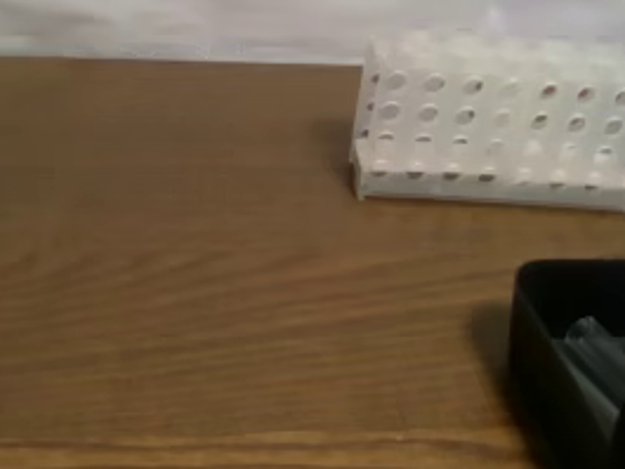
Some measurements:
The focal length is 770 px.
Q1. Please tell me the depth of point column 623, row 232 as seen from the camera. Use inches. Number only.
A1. 19.1

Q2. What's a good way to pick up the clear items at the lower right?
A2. Gently, from above, with a light grip.

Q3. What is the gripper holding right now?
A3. Nothing that can be seen; no gripper is in view.

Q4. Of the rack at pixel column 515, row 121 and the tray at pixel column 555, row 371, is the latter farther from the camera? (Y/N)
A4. N

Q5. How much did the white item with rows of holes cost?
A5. Can't tell from the photo.

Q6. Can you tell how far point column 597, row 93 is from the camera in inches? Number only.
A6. 18.5

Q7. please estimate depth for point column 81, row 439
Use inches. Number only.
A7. 12.0

